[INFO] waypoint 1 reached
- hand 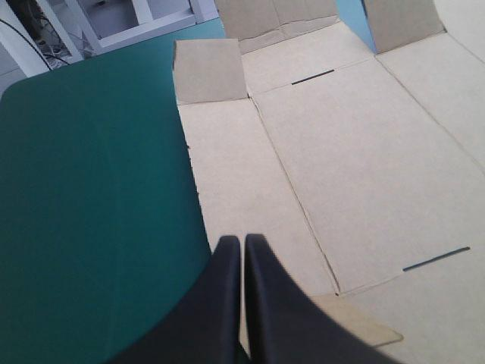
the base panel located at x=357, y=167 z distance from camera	40.0 centimetres
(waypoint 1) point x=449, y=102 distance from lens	43.0 centimetres
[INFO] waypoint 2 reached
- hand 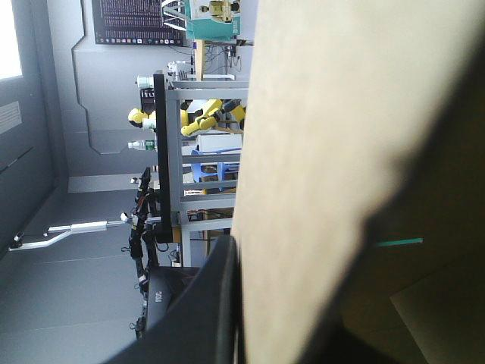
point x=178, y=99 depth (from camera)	193.6 centimetres
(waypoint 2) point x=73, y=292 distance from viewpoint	397.7 centimetres
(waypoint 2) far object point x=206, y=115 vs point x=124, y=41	point x=124, y=41
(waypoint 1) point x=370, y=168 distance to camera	39.6 centimetres
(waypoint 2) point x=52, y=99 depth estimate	572.0 centimetres
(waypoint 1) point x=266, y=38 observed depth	58.1 centimetres
